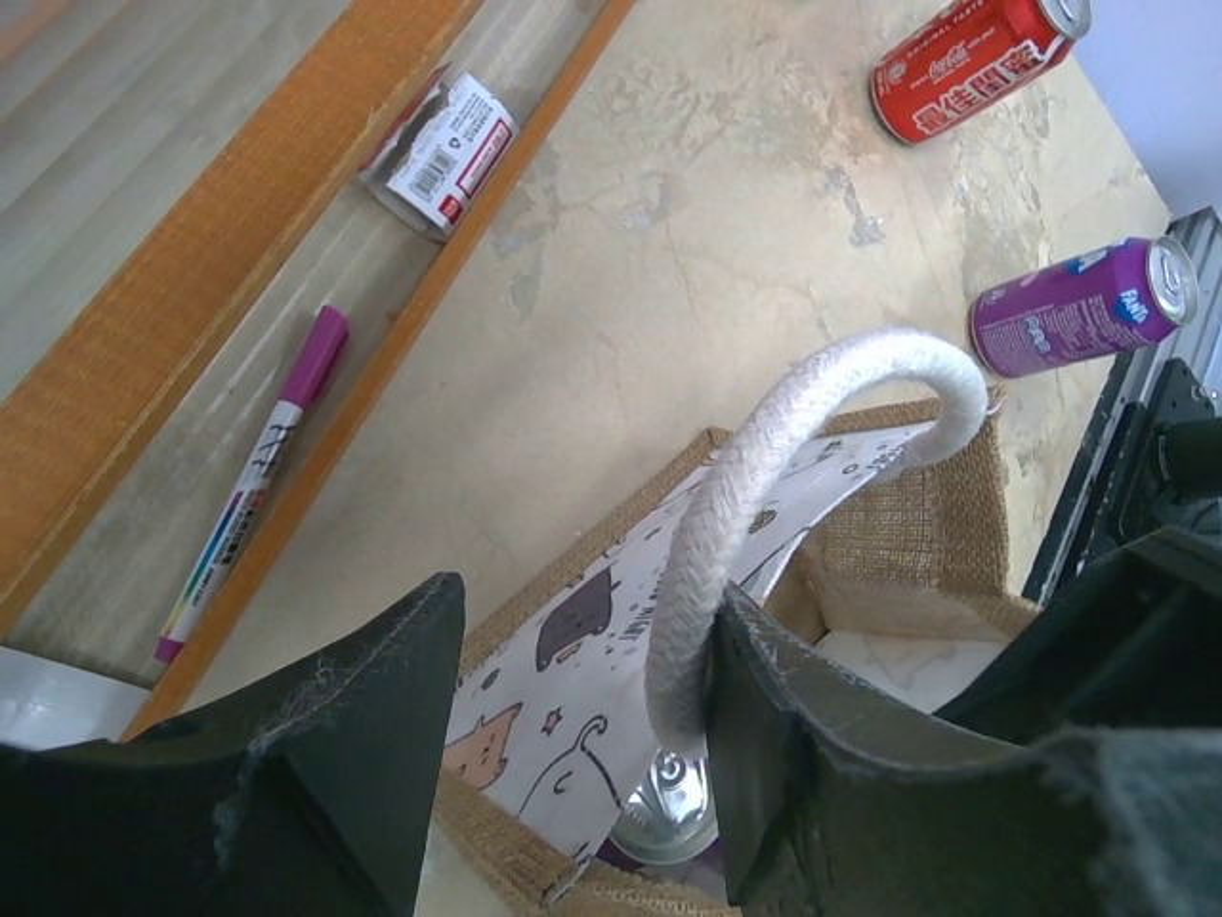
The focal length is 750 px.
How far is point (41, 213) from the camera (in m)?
0.260
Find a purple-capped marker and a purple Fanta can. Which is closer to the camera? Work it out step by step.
Purple-capped marker: at (329, 335), depth ≈ 29.0 cm
Purple Fanta can: at (1110, 300), depth ≈ 42.6 cm
Depths: 29.0 < 42.6
Closer: purple-capped marker
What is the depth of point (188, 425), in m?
0.274
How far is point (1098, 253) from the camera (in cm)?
44.0
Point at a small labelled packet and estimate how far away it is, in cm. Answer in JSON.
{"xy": [430, 167], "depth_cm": 31.2}
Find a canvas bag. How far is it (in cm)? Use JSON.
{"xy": [833, 577], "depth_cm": 32.8}
